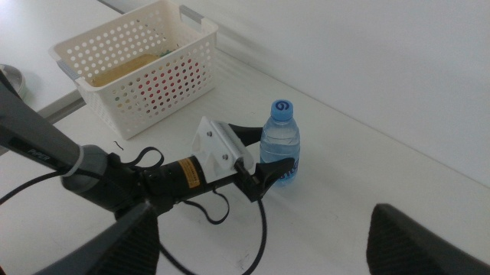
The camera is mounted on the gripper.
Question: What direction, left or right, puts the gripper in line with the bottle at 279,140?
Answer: Easy: right.

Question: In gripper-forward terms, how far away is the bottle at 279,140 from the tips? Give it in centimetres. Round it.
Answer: Looks like 38 centimetres.

